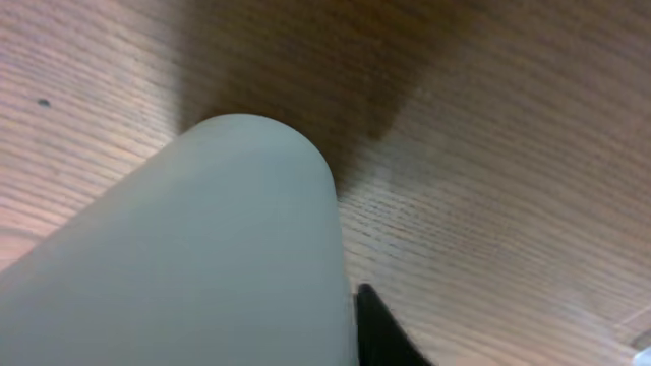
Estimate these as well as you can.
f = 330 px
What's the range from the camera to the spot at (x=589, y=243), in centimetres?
12.8 centimetres
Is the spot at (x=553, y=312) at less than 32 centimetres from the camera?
yes
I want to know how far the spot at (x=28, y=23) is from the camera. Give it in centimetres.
9.4 centimetres
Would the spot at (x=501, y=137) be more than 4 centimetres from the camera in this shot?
yes
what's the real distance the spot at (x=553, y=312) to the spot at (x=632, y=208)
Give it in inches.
2.6 inches
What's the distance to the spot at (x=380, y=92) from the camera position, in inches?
3.9 inches
